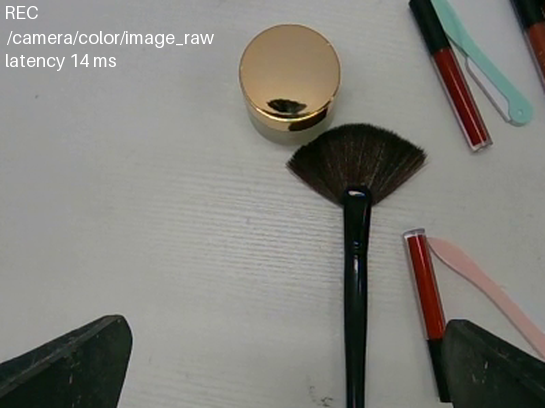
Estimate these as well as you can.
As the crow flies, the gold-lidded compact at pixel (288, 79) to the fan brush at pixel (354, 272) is 11 cm.
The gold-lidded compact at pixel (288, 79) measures 5 cm across.
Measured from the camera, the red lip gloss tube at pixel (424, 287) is 31 cm away.
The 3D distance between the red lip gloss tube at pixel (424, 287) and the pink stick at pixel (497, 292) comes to 5 cm.
